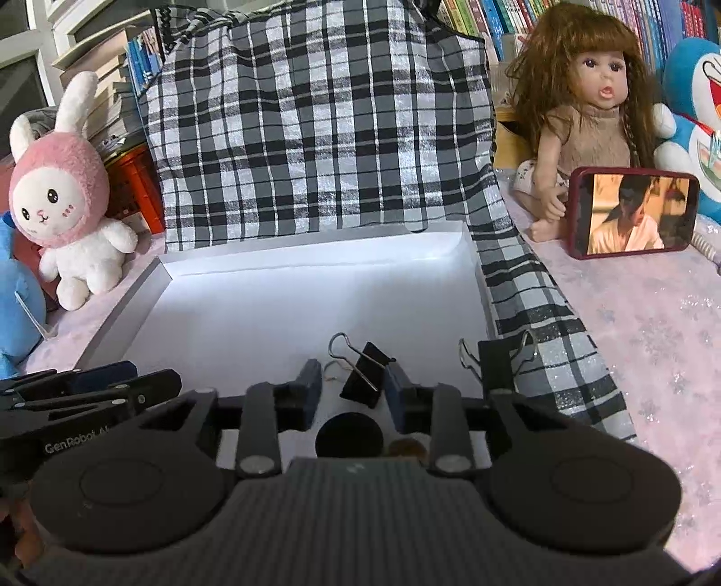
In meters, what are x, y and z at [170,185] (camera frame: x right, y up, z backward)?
(-0.229, 0.124, -0.356)

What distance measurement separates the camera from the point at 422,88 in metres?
0.29

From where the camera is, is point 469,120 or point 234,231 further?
point 234,231

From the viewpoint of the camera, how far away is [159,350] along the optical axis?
0.25 meters

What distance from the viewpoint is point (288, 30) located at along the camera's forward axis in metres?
0.28

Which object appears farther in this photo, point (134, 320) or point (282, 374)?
point (134, 320)

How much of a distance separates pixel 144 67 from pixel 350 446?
47.4cm

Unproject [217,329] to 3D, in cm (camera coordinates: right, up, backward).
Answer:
(-11.1, -3.4, -25.3)

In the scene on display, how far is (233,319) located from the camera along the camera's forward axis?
0.26 meters

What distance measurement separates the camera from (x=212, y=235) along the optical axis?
373 mm

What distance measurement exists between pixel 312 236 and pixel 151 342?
175 mm

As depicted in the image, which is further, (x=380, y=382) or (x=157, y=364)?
(x=157, y=364)

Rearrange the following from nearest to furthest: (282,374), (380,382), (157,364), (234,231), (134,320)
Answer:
1. (380,382)
2. (282,374)
3. (157,364)
4. (134,320)
5. (234,231)

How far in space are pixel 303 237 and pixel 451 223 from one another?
125 mm

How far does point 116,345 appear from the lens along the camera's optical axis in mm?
246

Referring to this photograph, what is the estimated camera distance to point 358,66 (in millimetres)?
293

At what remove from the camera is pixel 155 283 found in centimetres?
30.5

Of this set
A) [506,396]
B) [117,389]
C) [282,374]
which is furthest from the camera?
[282,374]

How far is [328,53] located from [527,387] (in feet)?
1.15

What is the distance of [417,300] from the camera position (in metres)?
0.24

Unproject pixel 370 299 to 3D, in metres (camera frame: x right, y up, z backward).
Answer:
(0.011, -0.009, -0.246)

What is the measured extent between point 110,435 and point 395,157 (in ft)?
1.10

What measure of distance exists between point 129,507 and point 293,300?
0.23m
